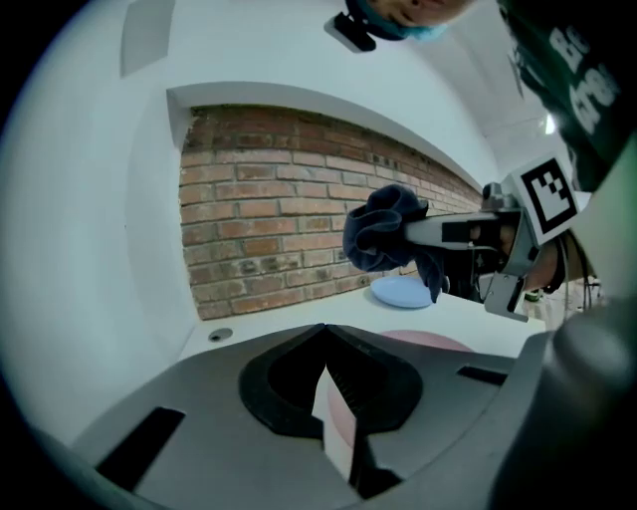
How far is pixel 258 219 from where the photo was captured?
42.4 cm

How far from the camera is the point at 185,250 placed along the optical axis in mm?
347

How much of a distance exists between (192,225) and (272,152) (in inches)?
12.92

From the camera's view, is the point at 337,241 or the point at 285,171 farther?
the point at 337,241

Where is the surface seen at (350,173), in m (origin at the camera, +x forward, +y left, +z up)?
(0.535, -0.119, 0.310)

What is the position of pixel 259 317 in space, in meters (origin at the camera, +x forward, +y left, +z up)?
(0.412, 0.182, -0.190)

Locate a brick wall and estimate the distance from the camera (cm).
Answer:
(270,200), 43.2 cm

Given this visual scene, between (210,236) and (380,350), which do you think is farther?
(210,236)

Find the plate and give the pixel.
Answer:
[428, 342]

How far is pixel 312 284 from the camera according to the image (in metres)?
0.51

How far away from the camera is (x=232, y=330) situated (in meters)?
0.34

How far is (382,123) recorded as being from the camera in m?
0.44

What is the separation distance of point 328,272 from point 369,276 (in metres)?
0.20

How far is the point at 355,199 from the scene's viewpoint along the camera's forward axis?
552 millimetres

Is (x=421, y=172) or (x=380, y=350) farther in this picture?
(x=421, y=172)

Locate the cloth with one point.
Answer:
[383,234]

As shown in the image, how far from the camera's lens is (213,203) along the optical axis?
1.208 feet

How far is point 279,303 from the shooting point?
1.537 ft

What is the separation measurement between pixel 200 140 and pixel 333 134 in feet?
1.53

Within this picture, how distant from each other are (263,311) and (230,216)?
30.8 cm
